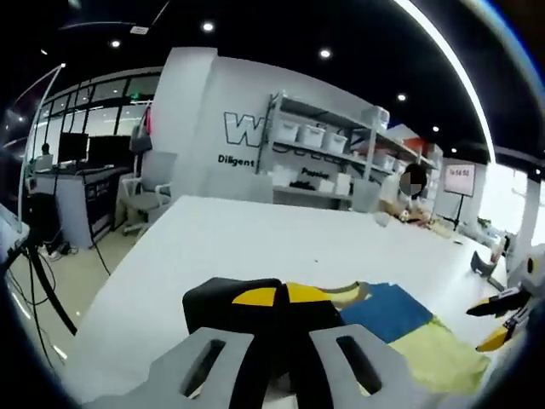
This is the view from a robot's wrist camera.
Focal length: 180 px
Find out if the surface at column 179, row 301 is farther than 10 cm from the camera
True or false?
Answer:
True.
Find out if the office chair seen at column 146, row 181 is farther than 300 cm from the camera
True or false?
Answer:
False.
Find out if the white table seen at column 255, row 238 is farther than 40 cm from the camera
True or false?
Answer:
True.
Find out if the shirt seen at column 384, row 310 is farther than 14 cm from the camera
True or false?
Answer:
True.
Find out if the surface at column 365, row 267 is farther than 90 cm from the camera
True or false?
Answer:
False.
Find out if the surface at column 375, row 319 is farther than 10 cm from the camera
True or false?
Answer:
True.
